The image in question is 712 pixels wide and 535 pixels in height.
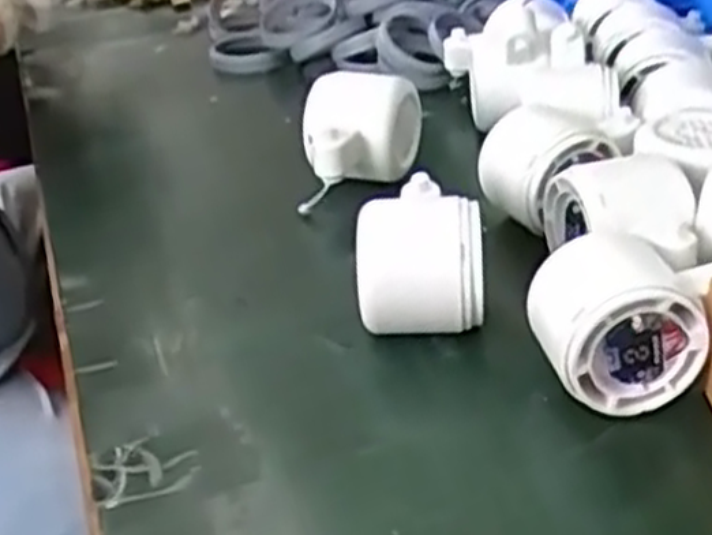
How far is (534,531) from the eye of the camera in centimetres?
35.2

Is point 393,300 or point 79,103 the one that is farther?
point 79,103

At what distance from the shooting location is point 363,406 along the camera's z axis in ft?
1.397

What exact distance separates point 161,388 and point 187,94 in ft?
1.269

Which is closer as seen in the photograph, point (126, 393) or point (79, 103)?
point (126, 393)

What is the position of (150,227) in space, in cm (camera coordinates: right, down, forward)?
(-13.5, -2.6, 67.9)

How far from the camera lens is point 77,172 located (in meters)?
0.721

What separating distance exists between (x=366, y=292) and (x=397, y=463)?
8.4 cm

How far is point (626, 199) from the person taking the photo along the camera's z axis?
444 mm

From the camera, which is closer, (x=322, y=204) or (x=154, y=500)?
(x=154, y=500)

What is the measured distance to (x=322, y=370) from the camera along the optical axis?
44.2 centimetres

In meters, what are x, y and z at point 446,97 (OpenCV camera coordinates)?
(0.061, -0.114, 0.693)

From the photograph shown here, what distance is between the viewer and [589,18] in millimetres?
683

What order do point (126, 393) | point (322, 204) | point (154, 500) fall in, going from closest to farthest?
point (154, 500) < point (126, 393) < point (322, 204)

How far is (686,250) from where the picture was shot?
417 millimetres

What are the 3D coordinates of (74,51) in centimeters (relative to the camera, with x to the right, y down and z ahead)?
(-21.6, -16.6, 79.5)

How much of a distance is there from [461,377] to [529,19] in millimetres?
247

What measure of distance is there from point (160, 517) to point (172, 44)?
20.86 inches

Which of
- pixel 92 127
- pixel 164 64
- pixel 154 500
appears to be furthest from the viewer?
pixel 164 64

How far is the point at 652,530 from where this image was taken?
35.1cm

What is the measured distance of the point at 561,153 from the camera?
492mm

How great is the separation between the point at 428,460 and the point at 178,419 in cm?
10.3

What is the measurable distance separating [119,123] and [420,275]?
38.4cm
